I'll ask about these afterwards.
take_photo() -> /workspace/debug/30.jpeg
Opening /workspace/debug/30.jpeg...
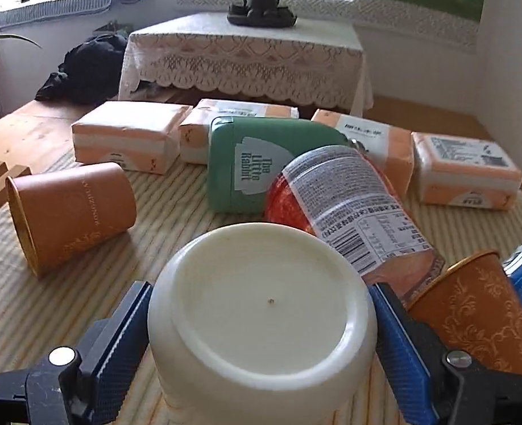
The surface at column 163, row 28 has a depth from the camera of 102 cm.
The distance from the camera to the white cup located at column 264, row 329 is 9 cm.
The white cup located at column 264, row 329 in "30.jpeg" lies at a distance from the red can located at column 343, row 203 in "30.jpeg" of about 11 cm.
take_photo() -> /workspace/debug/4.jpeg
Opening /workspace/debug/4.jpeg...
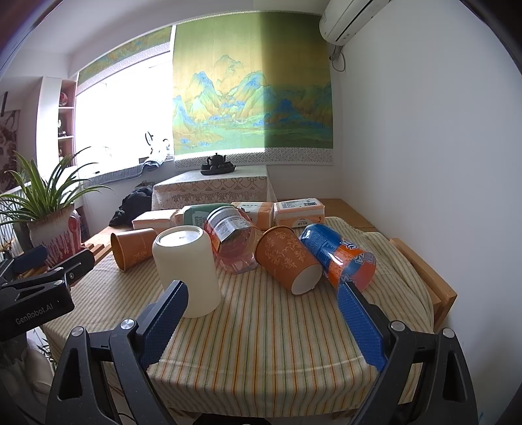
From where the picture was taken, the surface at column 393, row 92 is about 77 cm away.
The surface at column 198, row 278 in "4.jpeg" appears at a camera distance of 21 cm.
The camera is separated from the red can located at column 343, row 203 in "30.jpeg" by 18 cm.
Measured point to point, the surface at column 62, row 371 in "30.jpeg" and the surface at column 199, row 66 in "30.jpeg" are 103 cm apart.
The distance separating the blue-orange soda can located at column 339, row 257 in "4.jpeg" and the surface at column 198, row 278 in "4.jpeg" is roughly 17 cm.
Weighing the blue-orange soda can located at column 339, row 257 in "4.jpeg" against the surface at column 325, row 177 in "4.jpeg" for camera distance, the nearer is the blue-orange soda can located at column 339, row 257 in "4.jpeg".
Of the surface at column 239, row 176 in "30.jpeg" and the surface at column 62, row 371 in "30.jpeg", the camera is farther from the surface at column 239, row 176 in "30.jpeg".
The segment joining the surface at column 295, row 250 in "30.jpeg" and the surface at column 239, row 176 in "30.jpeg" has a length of 14 cm.
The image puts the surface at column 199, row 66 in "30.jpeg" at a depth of 97 cm.
